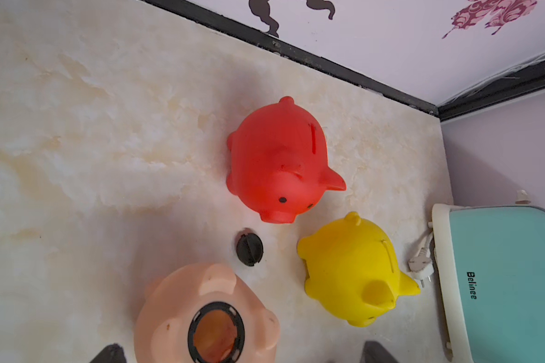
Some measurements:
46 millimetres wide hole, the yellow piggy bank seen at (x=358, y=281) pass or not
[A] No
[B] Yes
[A]
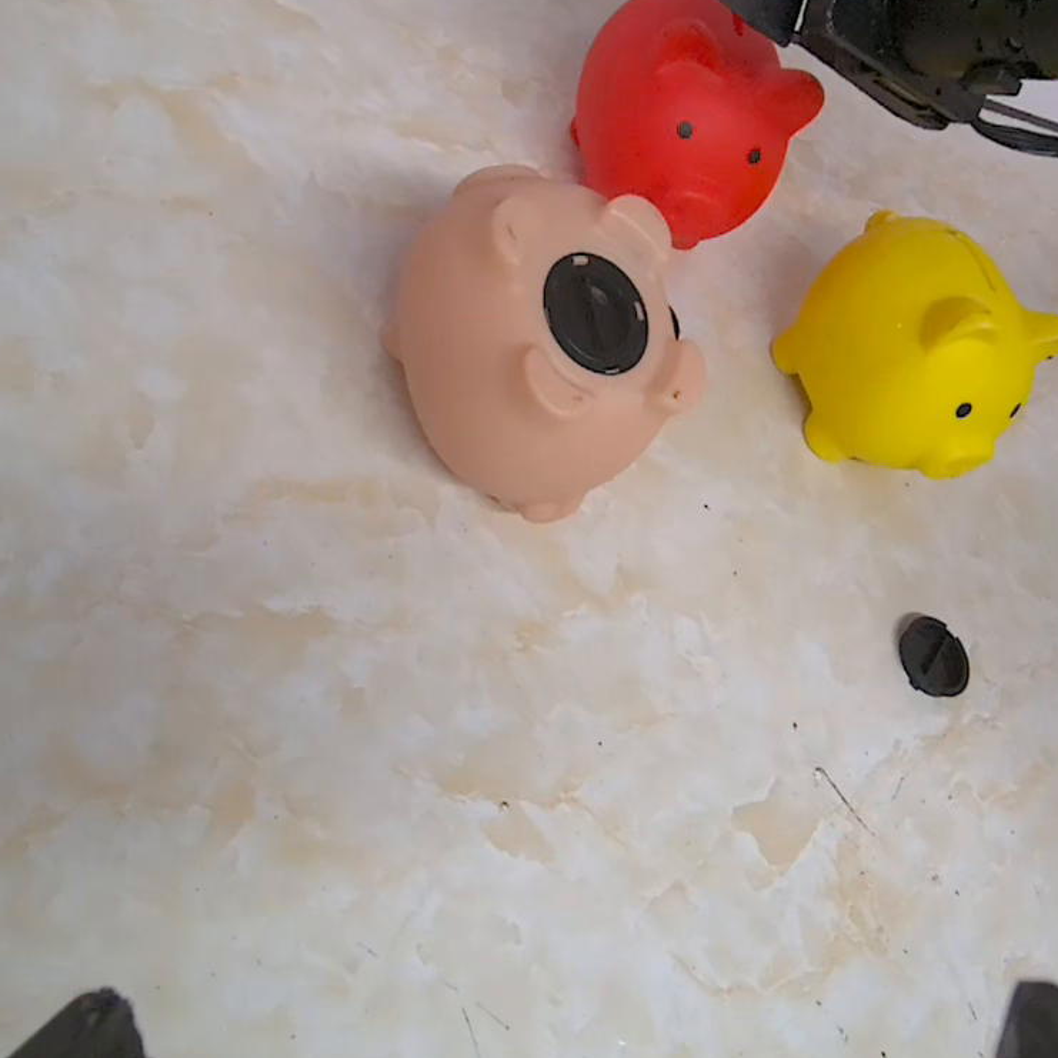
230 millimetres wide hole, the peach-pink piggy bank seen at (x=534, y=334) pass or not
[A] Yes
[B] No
[A]
